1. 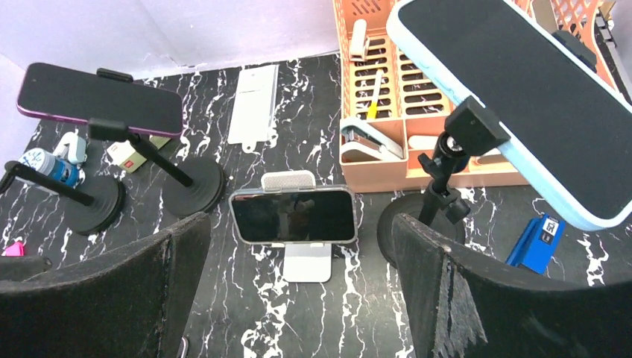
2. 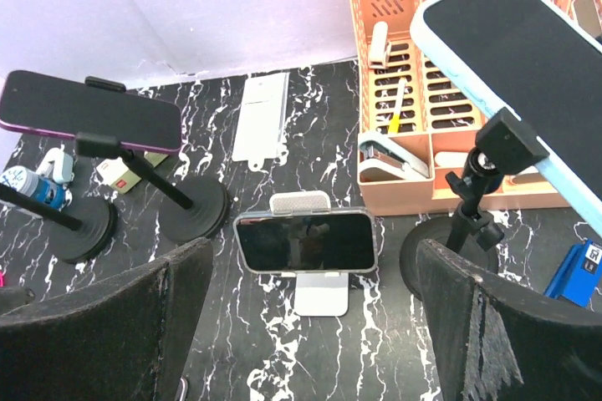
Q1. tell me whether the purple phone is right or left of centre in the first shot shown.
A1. Left.

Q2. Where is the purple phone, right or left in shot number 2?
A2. Left.

